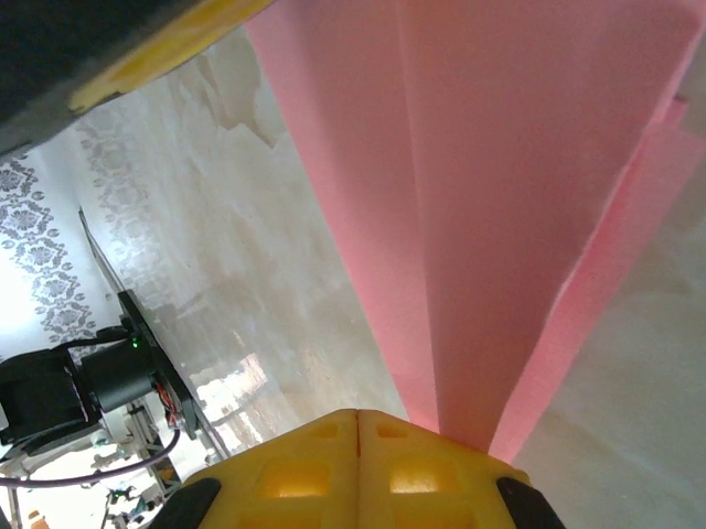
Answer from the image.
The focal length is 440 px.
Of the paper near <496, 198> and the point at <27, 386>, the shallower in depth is the paper near <496, 198>.
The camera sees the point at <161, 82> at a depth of sixteen centimetres.
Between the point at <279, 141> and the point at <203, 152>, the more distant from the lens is the point at <203, 152>.
